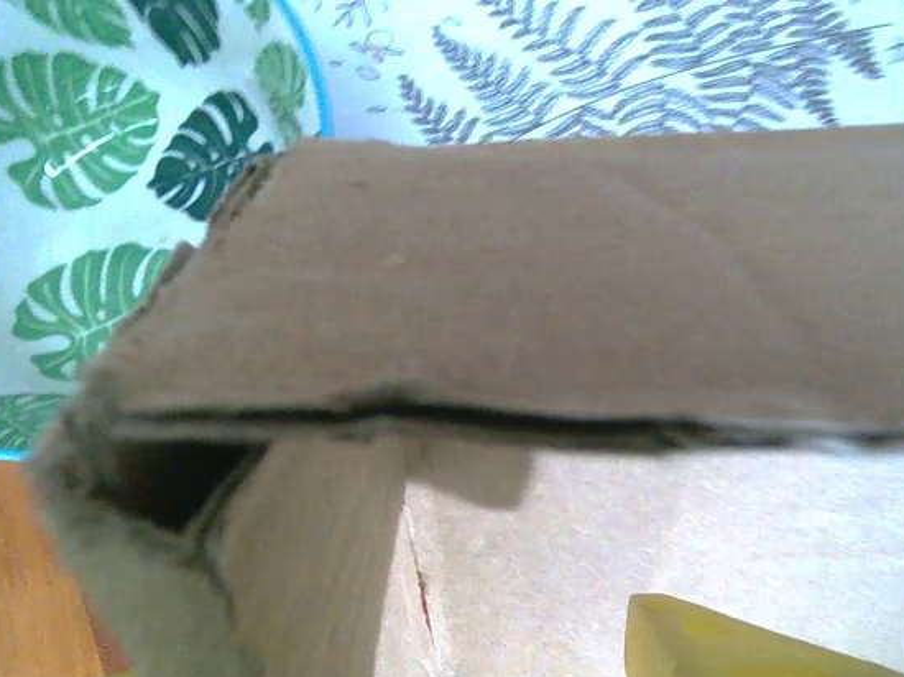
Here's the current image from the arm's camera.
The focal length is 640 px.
Along the tool axis, the leaf-patterned bowl at (112, 115) sits beyond the tool tip by 121 mm.
In the wrist camera image, the vertical offset of the leaf-patterned bowl at (112, 115) from the gripper's pointing line is 65 mm up.
Compared with the fingertips, the leaf-patterned bowl at (112, 115) sits off to the side by 105 mm to the left.
